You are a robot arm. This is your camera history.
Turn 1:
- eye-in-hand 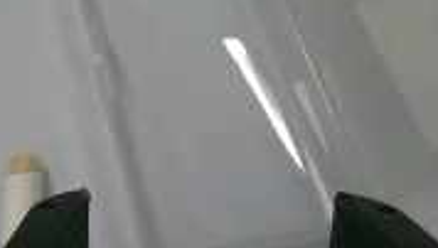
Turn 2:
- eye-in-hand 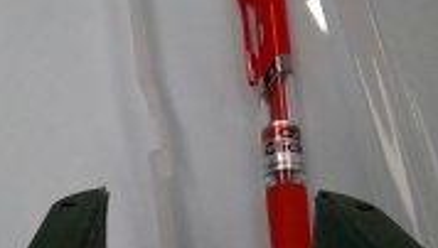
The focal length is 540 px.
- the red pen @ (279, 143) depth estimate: 6.2 inches
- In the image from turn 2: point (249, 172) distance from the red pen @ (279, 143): 0.6 inches
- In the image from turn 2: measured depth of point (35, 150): 6.7 inches
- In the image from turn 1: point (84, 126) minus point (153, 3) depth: -1.2 inches
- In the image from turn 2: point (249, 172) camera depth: 6.6 inches
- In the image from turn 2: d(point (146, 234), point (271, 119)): 2.0 inches
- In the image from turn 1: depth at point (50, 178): 7.1 inches
